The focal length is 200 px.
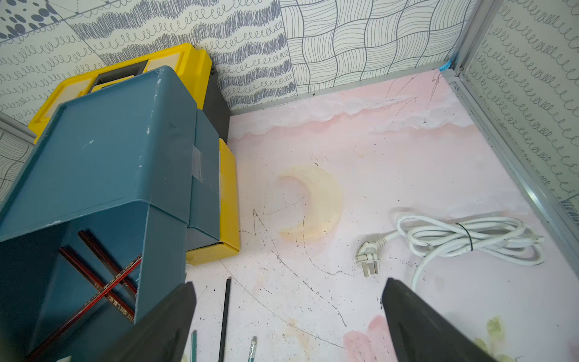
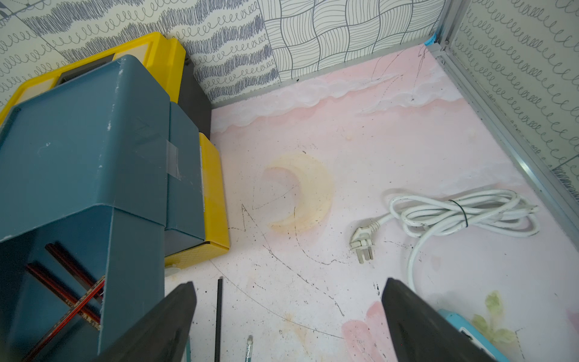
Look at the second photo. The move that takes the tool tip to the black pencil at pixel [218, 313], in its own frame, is 10.7 cm left, 22.9 cm down and 13.0 cm forward.
